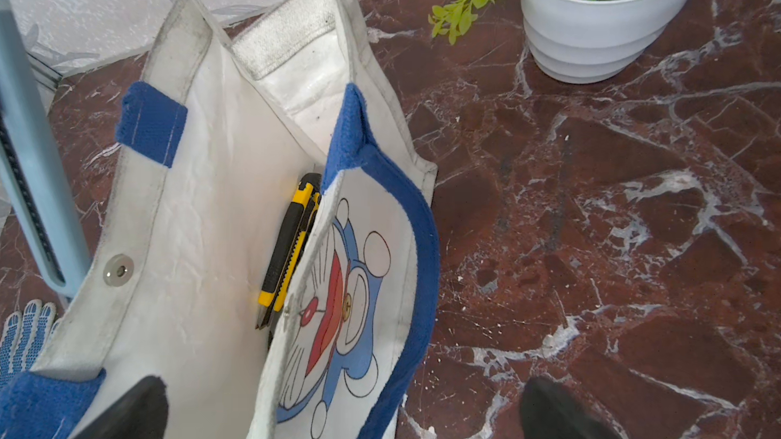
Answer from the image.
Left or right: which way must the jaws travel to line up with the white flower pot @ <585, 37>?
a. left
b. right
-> b.
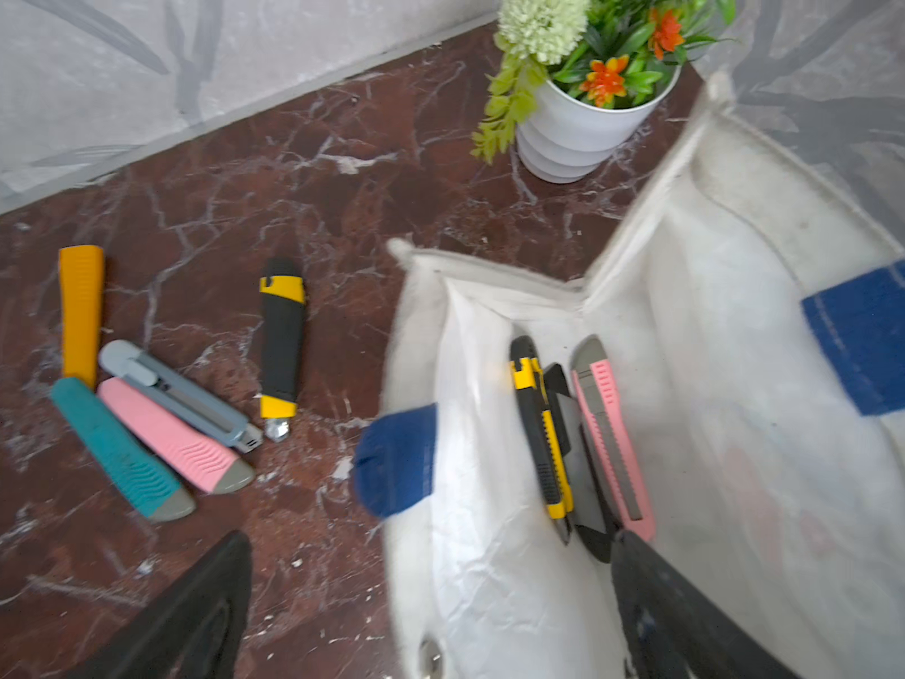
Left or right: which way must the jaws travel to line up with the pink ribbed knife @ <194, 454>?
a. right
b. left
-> b.
